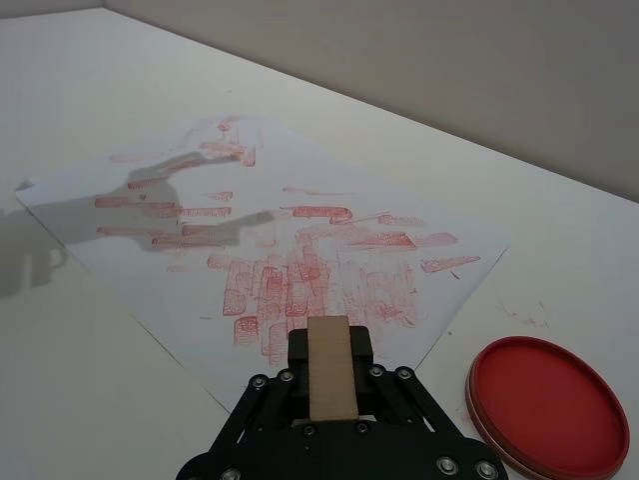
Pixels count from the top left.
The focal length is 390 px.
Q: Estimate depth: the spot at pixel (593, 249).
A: 0.266 m
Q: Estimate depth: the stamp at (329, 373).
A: 0.142 m
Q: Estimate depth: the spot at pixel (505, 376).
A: 0.178 m
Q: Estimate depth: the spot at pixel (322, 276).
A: 0.229 m
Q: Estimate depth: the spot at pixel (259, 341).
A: 0.192 m
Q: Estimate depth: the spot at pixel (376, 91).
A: 0.428 m
